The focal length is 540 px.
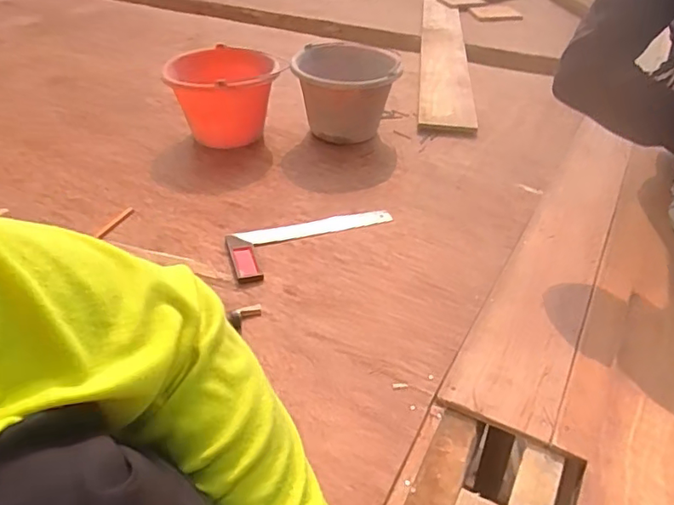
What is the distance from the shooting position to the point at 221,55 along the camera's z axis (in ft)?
4.101

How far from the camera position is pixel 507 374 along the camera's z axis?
720 mm

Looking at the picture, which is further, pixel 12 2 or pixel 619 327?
pixel 12 2

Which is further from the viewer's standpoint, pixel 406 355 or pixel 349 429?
pixel 406 355

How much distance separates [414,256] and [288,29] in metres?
1.515

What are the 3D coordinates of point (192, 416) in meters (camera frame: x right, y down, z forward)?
(-0.065, 0.074, 0.246)

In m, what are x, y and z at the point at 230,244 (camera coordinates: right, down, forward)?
(-0.185, -0.014, 0.942)

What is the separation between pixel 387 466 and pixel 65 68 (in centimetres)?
160.2

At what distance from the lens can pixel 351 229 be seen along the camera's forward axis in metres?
0.991

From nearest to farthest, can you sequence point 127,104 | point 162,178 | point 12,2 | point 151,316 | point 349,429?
point 151,316 → point 349,429 → point 162,178 → point 127,104 → point 12,2

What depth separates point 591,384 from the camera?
699mm

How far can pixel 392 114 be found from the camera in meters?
1.417

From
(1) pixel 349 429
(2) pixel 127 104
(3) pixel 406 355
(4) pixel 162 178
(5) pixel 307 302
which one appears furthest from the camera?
(2) pixel 127 104

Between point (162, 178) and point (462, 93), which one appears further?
point (462, 93)

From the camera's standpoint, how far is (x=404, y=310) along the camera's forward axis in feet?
2.709

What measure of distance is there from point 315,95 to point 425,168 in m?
0.292

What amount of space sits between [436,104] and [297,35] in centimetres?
87.2

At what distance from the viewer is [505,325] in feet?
2.617

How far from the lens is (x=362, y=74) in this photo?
4.015 ft

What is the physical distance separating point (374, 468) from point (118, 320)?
47.8cm

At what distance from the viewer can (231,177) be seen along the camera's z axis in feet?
3.724

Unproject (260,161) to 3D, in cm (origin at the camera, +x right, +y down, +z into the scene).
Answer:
(-16.7, -19.9, 118.9)

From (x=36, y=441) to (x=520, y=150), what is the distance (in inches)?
49.89
